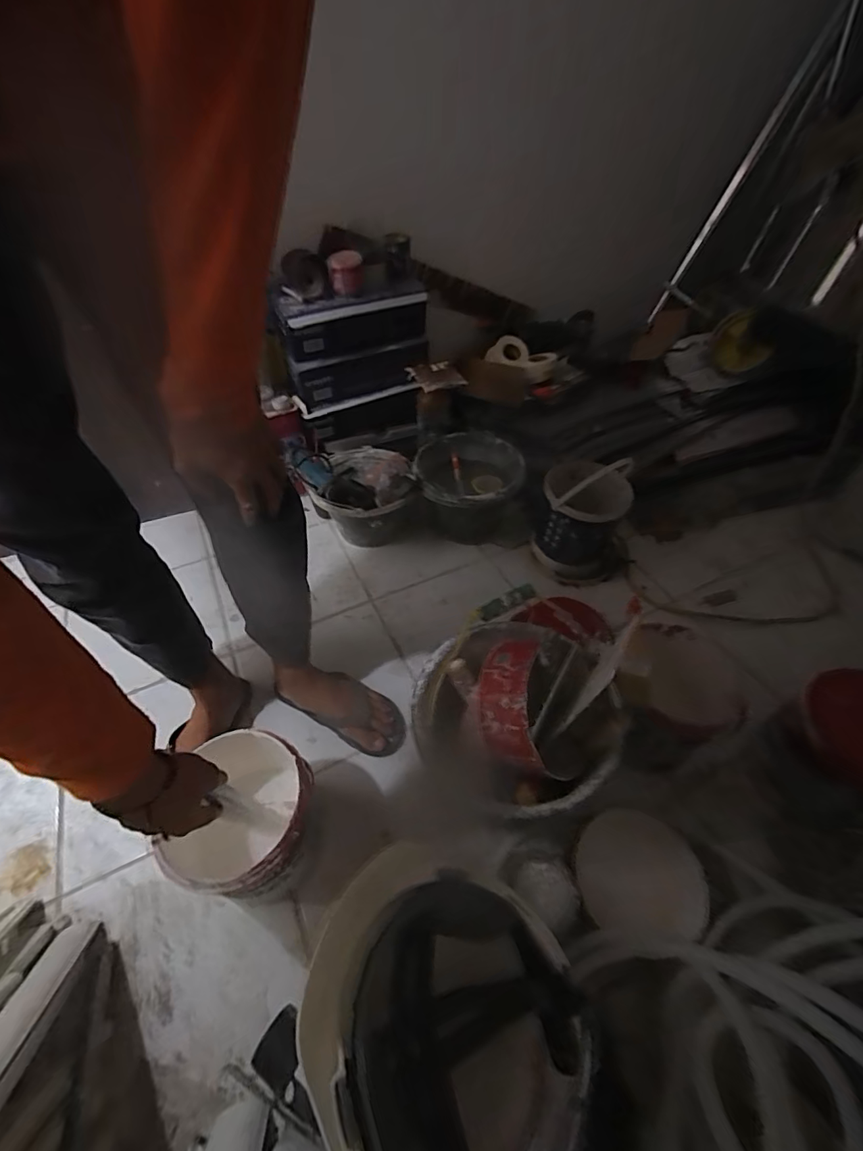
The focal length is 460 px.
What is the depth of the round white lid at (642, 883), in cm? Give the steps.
Opposite edges: (574, 874), (705, 875)
Actual span: about 18.1 cm
Span in pixels = sqrt((705 - 574)^2 + (875 - 874)^2) = 131 px
Depth = focal length * actual span / span in pixels = 460 * 18.1 / 131 = 63.6 cm
